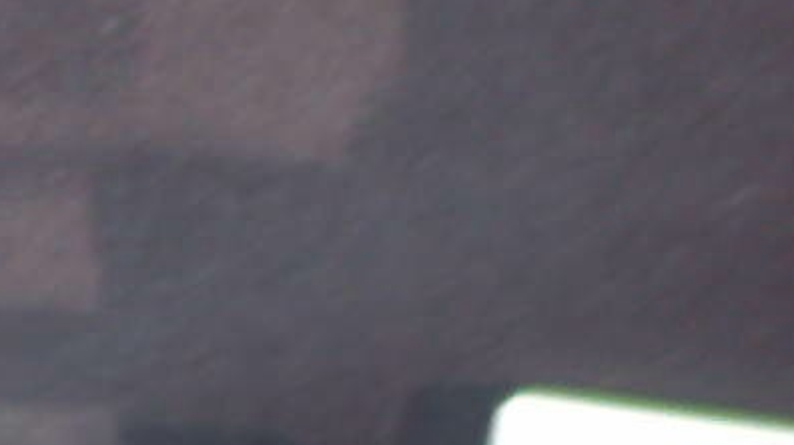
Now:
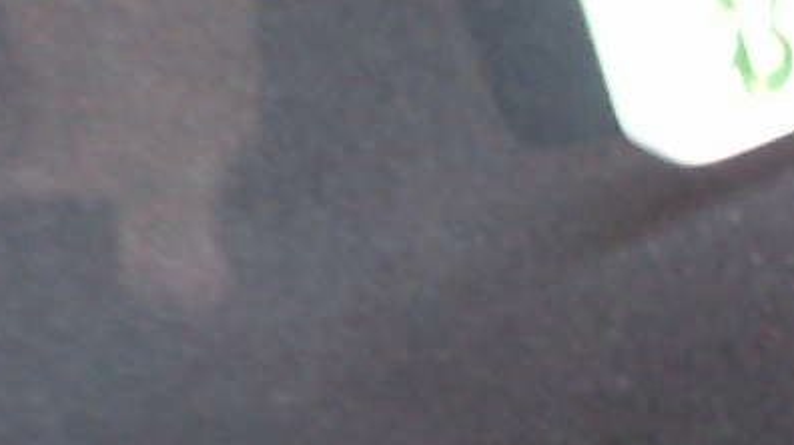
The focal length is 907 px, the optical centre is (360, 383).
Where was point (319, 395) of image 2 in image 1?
[790, 211]
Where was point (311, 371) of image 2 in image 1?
[788, 181]
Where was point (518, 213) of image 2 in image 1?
out of view
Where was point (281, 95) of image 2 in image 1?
out of view
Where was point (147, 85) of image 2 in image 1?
out of view
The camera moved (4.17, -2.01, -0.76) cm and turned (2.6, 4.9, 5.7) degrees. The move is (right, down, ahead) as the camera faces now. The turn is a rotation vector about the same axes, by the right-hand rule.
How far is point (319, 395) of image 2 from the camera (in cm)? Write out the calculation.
Same point in image 1: (790, 211)
Lens distortion: small
With the camera's turn undone = (790, 211) rotated by (-2.6, -4.9, -5.7) degrees = (679, 222)
Parallax in x = 679 - 319 = 360 px
Pixels from centre = 679 - 360 = 319 px
Depth = (focal length * move right - pixels from centre * move ahead) / parallax = (907 * 4.17 - 319 * (-0.76)) / 360 = (3782.19 - (-242.44)) / 360 = 4024.63 / 360 = 11.2 cm
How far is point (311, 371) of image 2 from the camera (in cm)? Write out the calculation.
Same point in image 1: (788, 181)
Lens distortion: small
With the camera's turn undone = (788, 181) rotated by (-2.6, -4.9, -5.7) degrees = (674, 194)
Parallax in x = 674 - 311 = 363 px
Pixels from centre = 674 - 360 = 314 px
Depth = (focal length * move right - pixels from centre * move ahead) / parallax = (907 * 4.17 - 314 * (-0.76)) / 363 = (3782.19 - (-238.64)) / 363 = 4020.83 / 363 = 11.1 cm
